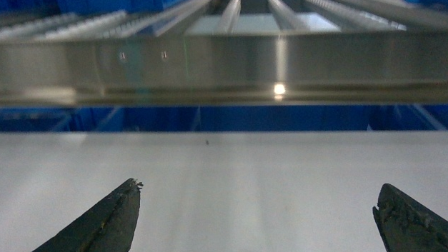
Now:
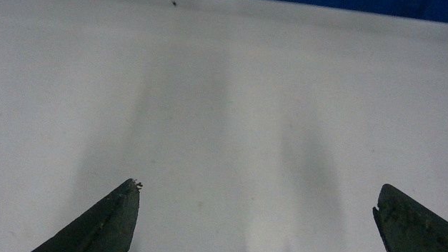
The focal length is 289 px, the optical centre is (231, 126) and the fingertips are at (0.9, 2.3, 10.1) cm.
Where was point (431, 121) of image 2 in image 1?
[370, 179]
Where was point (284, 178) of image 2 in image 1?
[281, 222]
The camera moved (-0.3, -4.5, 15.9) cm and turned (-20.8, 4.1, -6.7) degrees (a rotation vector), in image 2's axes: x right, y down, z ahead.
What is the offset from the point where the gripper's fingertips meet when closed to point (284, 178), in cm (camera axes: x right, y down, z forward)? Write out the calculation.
Match in image 1: (281, 222)
Lens distortion: small
With the camera's turn undone = (281, 222) rotated by (20.8, -4.1, 6.7) degrees = (253, 117)
Parallax in y = 117 - 178 = -61 px
Pixels from centre = 117 - 126 = -9 px
Depth = (focal length * move down - pixels from centre * move ahead) / parallax = (289 * (-4.5) - (-9) * 15.9) / (-61) = (-1300.5 - (-143.1)) / (-61) = -1157.4 / (-61) = 19.0 cm
Right of the camera = (x - centre x) * depth / focal length = (284 - 231) * 19.0 / 289 = 3.5 cm
Down from the camera = (y - centre y) * depth / focal length = (178 - 126) * 19.0 / 289 = 3.4 cm
From the fingertips = (right, down, depth) - fingertips = (3.5, 3.4, 19.0) - (0.9, 2.3, 10.1) = (2.6, 1.1, 8.9) cm
Is that point where the fingertips would close? no
